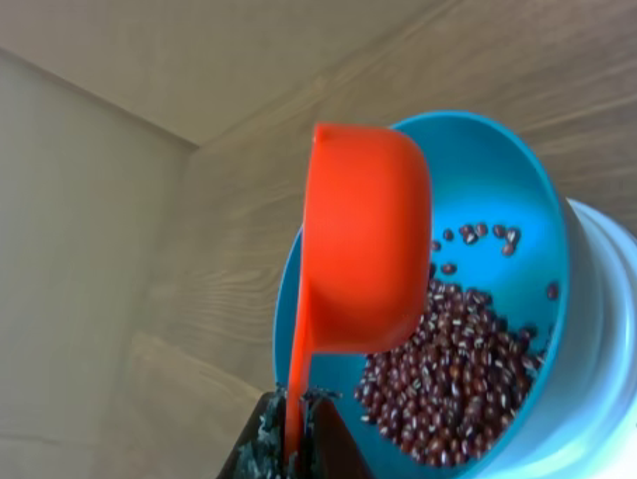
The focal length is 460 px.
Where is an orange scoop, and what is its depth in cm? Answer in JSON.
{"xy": [365, 226], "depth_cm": 9.5}
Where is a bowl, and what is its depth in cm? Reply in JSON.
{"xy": [494, 188], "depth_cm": 22.9}
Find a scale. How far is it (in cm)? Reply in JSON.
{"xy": [612, 465], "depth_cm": 17.9}
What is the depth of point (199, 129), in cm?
82.1
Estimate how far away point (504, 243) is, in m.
0.23
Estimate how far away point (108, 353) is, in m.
0.89
